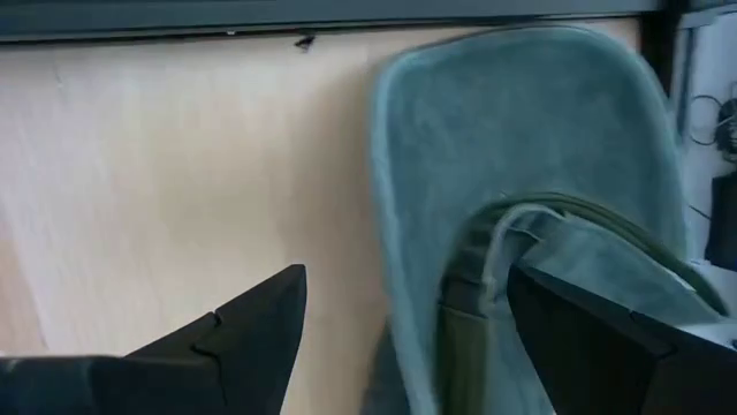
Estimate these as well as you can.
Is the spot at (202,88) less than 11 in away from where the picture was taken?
Yep
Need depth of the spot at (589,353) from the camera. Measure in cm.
7.2 cm
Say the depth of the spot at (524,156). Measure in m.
0.176 m
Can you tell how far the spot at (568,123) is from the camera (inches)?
6.9 in
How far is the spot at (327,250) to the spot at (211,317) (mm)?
81 mm
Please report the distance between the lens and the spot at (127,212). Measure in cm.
11.9 cm
